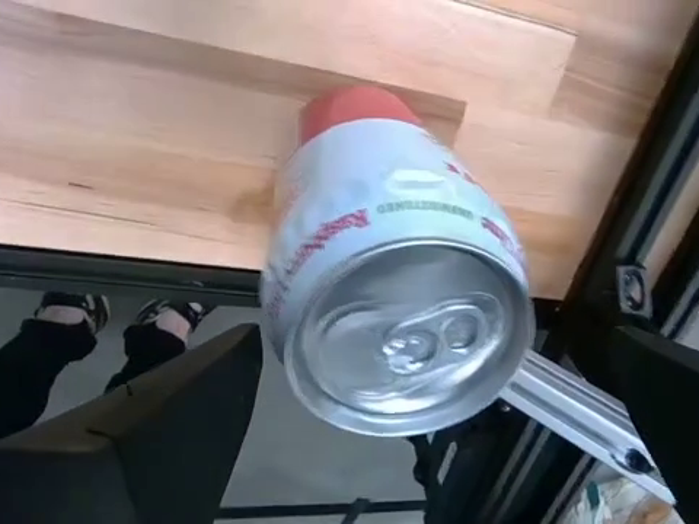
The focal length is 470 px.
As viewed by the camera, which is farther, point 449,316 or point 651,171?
point 651,171

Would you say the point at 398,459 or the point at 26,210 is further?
the point at 398,459

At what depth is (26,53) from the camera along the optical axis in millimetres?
180

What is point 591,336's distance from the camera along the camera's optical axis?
24.0 cm

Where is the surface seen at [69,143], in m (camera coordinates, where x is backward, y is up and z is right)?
(-0.198, 0.047, -0.109)

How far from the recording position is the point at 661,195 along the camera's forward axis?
0.705 feet

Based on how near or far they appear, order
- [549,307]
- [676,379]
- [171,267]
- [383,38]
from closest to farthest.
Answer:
[676,379]
[383,38]
[171,267]
[549,307]

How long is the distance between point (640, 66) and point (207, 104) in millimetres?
186

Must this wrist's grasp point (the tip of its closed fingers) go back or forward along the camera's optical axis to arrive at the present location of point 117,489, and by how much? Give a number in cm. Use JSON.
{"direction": "back", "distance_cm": 4.4}

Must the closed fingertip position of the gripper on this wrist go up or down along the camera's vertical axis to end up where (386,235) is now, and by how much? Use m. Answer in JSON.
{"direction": "up", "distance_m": 0.024}

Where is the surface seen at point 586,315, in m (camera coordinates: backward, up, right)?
(-0.246, -0.029, 0.130)

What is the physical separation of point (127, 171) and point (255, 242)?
2.36 inches

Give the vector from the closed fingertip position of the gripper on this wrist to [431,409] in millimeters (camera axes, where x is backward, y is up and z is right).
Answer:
(-11, -19, -2)

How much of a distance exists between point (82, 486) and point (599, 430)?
0.657 ft

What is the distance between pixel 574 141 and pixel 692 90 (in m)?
0.052

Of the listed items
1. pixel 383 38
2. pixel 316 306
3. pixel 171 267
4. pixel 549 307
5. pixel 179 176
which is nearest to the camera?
pixel 316 306

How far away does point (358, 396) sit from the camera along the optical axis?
4.49 inches

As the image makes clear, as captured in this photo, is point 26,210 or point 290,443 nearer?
point 26,210

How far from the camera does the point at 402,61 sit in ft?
0.621

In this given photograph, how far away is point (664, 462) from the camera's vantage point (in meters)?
0.082

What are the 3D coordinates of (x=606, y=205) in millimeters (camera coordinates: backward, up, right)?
(-233, 29, 134)

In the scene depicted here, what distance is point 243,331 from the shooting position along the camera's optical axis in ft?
0.332

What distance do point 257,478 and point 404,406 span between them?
1.582m

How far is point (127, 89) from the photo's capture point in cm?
18.9

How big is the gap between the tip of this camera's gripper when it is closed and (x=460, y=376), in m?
0.014

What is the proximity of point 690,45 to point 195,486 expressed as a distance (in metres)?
0.243

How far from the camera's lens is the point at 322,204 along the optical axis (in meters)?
0.110
